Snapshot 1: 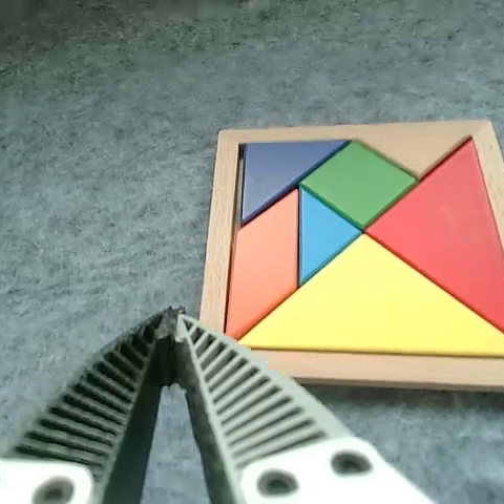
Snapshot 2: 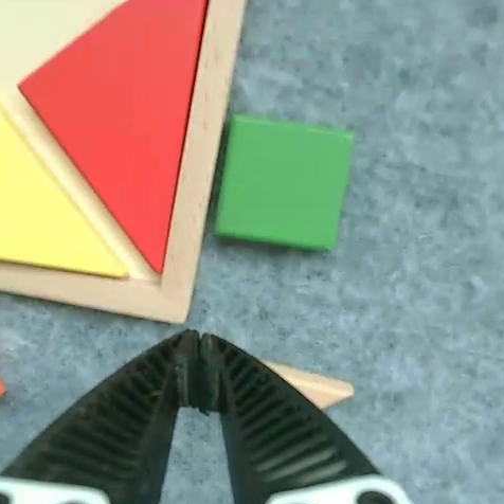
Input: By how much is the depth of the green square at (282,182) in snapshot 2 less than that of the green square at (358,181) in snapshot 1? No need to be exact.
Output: 64 mm
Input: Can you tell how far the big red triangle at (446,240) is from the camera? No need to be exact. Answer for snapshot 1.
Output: 179 mm
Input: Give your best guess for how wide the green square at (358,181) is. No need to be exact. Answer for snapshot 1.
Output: 34 mm
